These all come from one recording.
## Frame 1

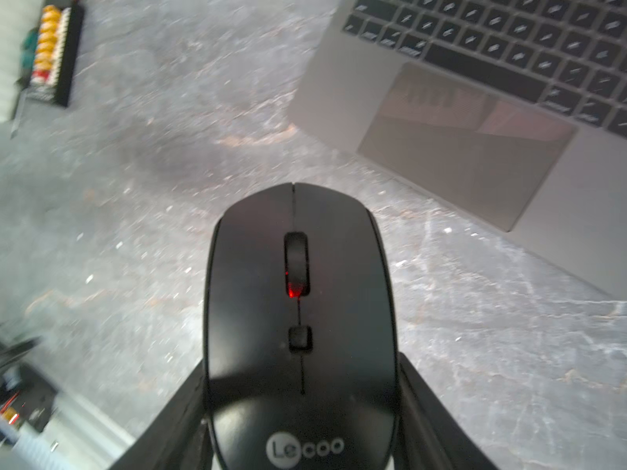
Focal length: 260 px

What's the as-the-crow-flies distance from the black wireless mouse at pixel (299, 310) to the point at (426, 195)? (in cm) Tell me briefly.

20.0 cm or so.

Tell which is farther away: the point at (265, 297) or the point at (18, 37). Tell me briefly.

the point at (18, 37)

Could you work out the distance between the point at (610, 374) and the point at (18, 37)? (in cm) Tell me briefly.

I'd say 78.7 cm.

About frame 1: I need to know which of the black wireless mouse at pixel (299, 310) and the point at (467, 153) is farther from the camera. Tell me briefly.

The point at (467, 153), I'd say.

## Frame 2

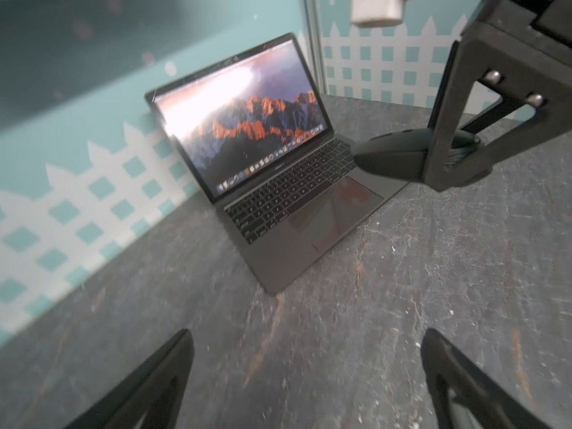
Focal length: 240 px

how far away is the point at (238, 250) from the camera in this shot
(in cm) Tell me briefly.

That's 38.6 cm.

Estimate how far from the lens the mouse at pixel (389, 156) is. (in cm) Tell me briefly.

Roughly 16.4 cm from the viewpoint.

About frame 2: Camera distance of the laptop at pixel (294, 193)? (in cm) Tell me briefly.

Estimated at 43.7 cm.

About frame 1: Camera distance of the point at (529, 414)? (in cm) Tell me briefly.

Roughly 21.9 cm.

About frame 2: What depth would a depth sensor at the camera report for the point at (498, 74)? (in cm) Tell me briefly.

The camera is 10.4 cm from the point at (498, 74).

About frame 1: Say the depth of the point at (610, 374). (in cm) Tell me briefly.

Approximately 20.6 cm.

